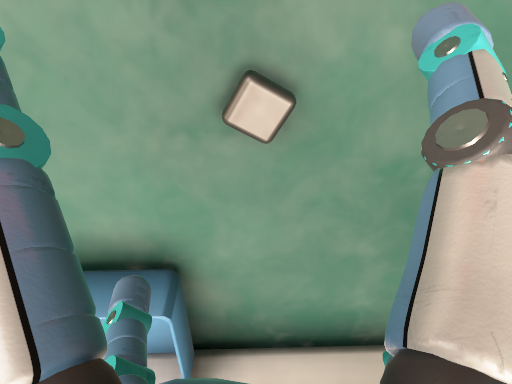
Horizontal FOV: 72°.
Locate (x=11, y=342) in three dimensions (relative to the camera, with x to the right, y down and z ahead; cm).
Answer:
(-2.8, 1.7, 4.1)

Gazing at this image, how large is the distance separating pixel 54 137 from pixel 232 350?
25.6 cm

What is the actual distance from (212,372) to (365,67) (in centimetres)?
29.3

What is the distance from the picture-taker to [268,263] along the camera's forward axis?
29.4cm

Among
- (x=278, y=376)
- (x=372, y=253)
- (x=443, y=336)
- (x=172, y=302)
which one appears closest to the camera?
(x=443, y=336)

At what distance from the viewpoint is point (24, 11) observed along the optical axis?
177 millimetres

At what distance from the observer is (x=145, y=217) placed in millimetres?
260

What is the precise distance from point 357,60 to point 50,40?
6.49 inches

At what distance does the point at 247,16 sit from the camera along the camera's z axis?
0.182 meters

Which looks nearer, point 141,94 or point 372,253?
point 141,94

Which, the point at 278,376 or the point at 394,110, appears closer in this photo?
the point at 394,110

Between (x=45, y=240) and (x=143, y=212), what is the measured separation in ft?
0.702

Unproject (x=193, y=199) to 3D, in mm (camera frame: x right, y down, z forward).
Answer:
(-44, 5, 251)

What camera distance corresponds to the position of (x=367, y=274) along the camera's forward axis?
0.306 meters

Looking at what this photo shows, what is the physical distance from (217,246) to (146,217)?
59mm

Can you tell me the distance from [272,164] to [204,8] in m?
0.101

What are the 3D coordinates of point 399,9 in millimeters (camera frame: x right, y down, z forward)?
(74, -94, 182)

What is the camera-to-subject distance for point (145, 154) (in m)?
0.228

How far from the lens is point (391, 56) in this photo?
19.6 cm

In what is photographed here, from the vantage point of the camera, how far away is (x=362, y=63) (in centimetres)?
19.8

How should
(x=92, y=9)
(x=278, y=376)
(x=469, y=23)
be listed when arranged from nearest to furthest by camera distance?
(x=469, y=23)
(x=92, y=9)
(x=278, y=376)

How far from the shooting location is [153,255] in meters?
0.284

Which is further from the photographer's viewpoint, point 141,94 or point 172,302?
point 172,302
